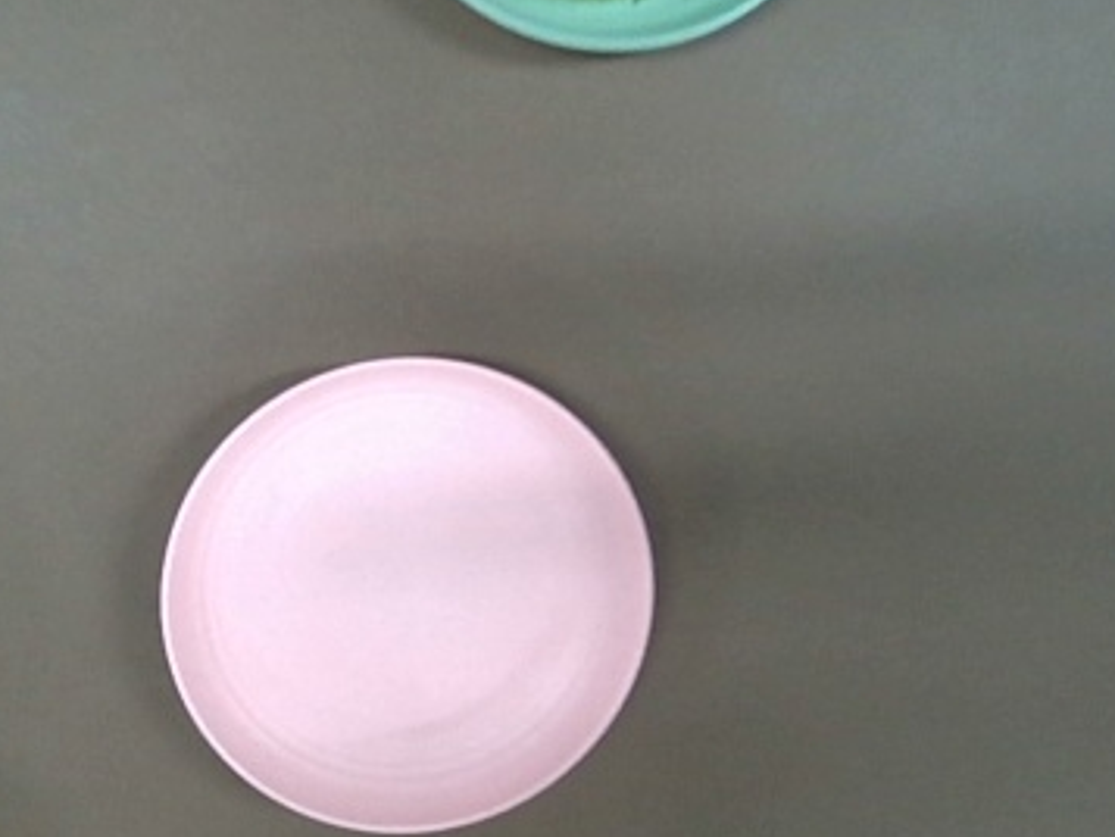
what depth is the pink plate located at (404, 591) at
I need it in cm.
51.1
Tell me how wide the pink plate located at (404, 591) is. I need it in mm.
201
